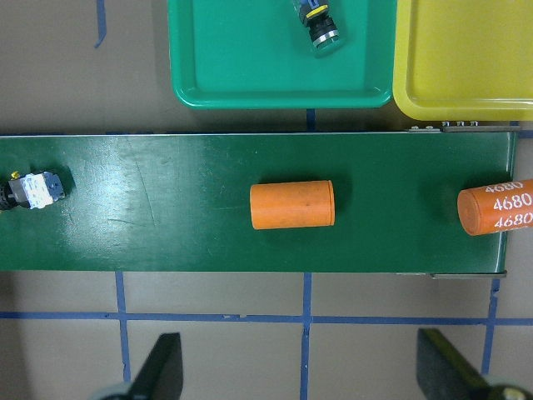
I want to know the distance between the gripper fingertips and the orange cylinder located at (295, 204). (Unit: centimetres)
Answer:
22.2 centimetres
